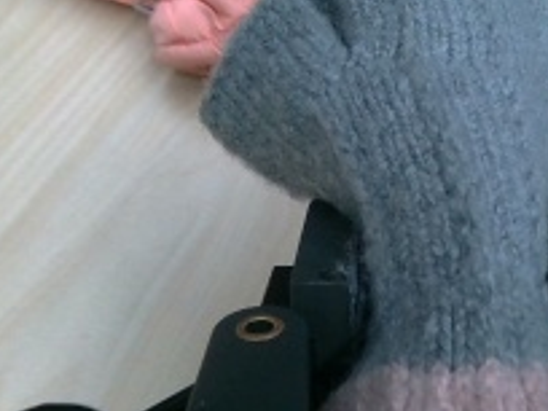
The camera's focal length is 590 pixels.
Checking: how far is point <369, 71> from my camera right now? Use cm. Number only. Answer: 8.2
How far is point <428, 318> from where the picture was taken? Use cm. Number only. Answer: 7.4
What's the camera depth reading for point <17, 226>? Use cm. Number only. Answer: 24.7
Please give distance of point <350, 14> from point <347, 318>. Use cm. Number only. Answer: 4.3
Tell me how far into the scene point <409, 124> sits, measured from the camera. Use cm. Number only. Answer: 7.9
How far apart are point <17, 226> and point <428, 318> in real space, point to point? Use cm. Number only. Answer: 20.9
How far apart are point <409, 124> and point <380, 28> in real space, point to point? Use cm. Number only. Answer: 1.5
